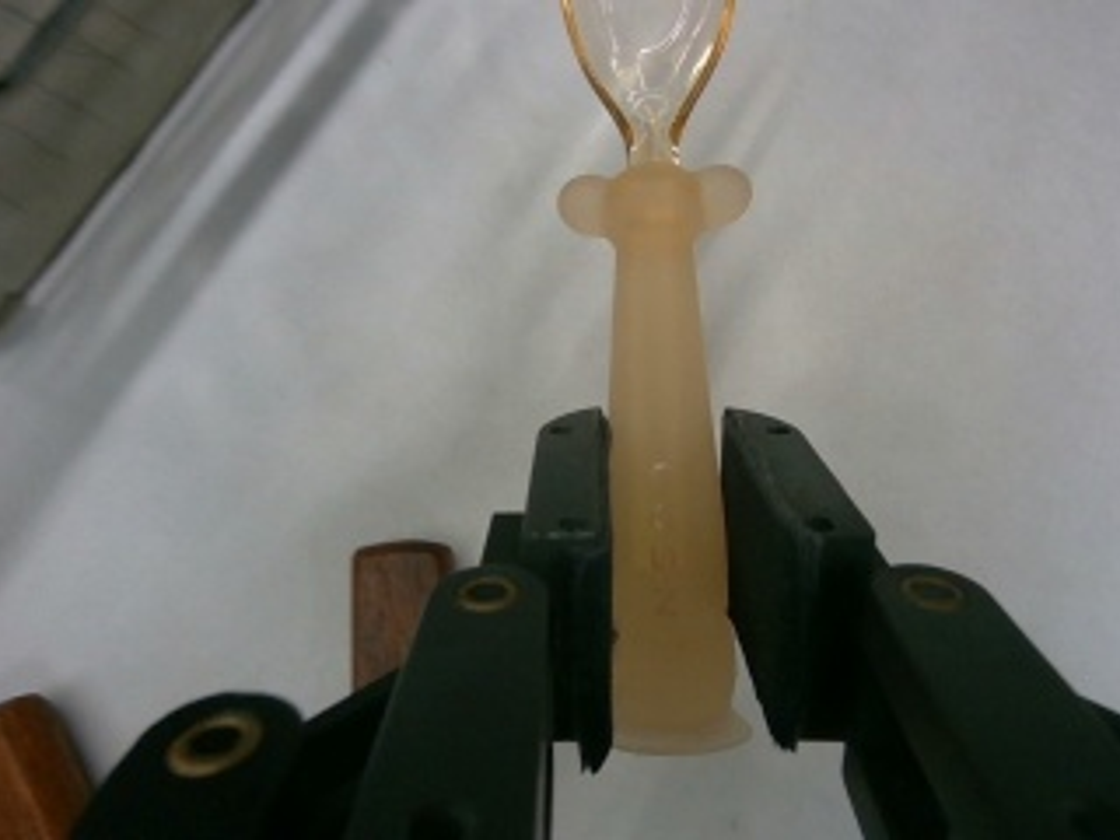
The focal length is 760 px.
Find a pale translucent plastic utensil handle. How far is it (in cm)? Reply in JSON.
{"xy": [649, 208], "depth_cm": 9.0}
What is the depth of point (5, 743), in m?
0.115
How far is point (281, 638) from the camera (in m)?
0.130
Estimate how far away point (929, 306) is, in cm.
14.9
